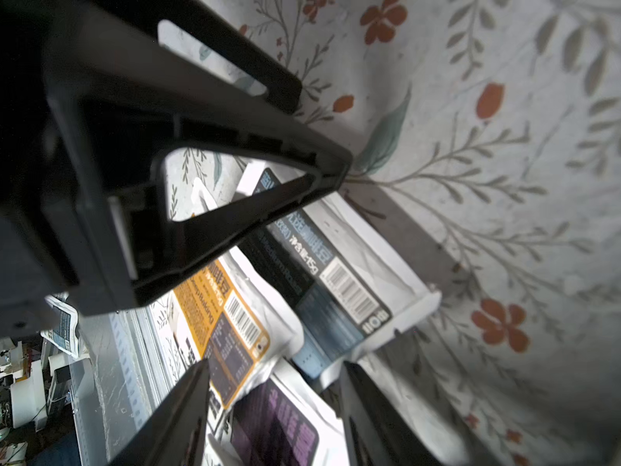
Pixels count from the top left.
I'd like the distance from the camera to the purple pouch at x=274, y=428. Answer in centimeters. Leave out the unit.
12.8
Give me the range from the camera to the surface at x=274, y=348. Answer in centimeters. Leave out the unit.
10.9
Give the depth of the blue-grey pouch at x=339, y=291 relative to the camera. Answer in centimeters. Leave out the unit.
10.1
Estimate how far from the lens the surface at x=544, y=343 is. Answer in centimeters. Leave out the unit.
8.1
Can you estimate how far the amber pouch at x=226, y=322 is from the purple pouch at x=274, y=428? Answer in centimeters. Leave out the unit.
5.5
